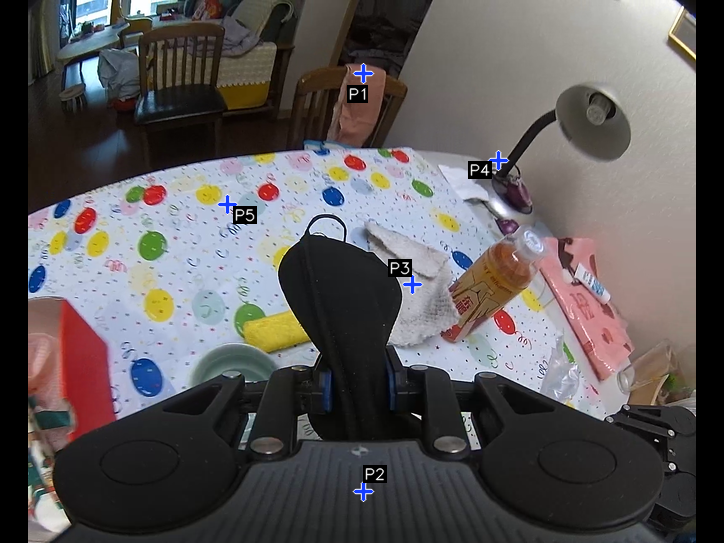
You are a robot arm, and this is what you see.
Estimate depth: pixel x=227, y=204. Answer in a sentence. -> It's roughly 43.3 cm from the lens.
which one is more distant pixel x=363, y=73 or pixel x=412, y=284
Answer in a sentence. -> That would be pixel x=363, y=73.
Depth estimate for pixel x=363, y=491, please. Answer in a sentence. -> It's roughly 4.7 cm from the lens.
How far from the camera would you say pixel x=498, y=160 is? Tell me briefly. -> Looks like 81.9 cm.
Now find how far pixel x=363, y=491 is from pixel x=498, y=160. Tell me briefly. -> About 96.0 cm.
